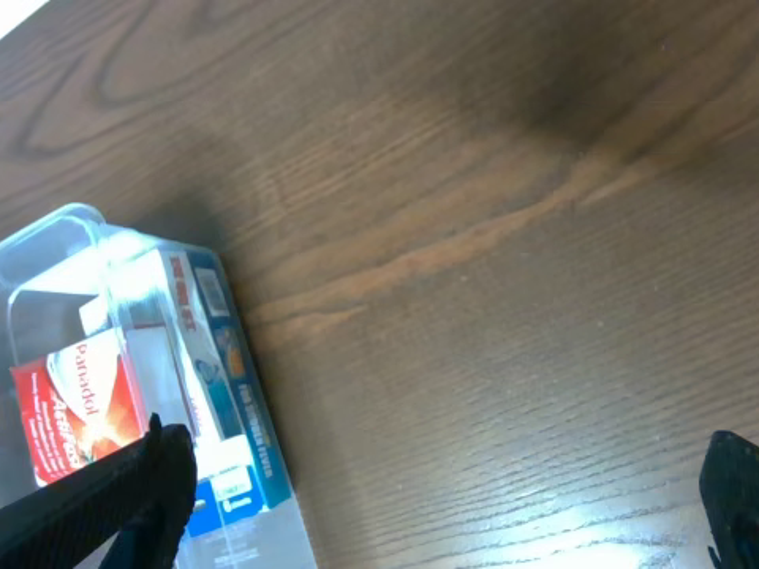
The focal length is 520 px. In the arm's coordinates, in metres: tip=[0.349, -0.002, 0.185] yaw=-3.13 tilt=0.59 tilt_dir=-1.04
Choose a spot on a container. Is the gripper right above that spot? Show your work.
Container: at (67, 283)
Going straight down, the gripper lands at: (560, 372)
Gap right in the image ≈ -0.299 m
Gap up in the image ≈ 0.047 m
Image right, in the arm's axes = (cos(yaw), sin(yaw)) = (cos(-3.13), sin(-3.13)) = (-1.000, -0.012)
Image up, in the arm's axes = (-sin(yaw), cos(yaw)) = (0.012, -1.000)
Move = gap right × image right + gap up × image up = -0.299 × (-1.000, -0.012) + 0.047 × (0.012, -1.000) = (0.300, -0.043) m
Goal = tip + move = (0.349, -0.002) + (0.300, -0.043) = (0.649, -0.045) m
Distance to move = √(0.300² + (-0.043)²) = 0.303 m
Lined up (within 0.02 m)? 0.303 ≥ 0.02, so no
